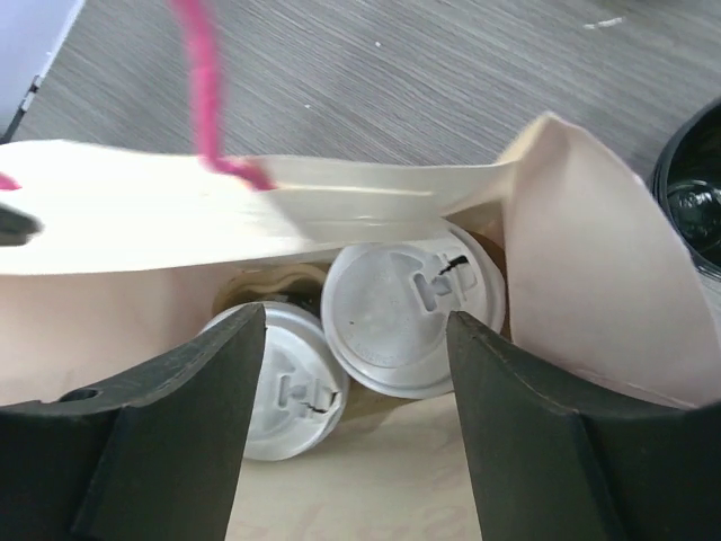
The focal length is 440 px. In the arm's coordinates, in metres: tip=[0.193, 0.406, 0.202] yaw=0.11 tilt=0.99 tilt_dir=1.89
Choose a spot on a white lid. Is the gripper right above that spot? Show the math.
White lid: at (301, 395)
Where the gripper would land: (396, 318)
Gap right in the image ≈ -0.057 m
Gap up in the image ≈ -0.043 m
Image right, in the arm's axes = (cos(yaw), sin(yaw)) = (cos(0.11), sin(0.11)) = (0.994, 0.110)
Image up, in the arm's axes = (-sin(yaw), cos(yaw)) = (-0.110, 0.994)
Move = gap right · image right + gap up · image up = -0.057 · (0.994, 0.110) + (-0.043) · (-0.110, 0.994) = (-0.052, -0.049) m
Target = tip + move = (0.193, 0.406) + (-0.052, -0.049) = (0.141, 0.357) m
Length of the move = √((-0.052)² + (-0.049)²) = 0.071 m
Lined up (within 0.02 m)? 0.071 ≥ 0.02, so no
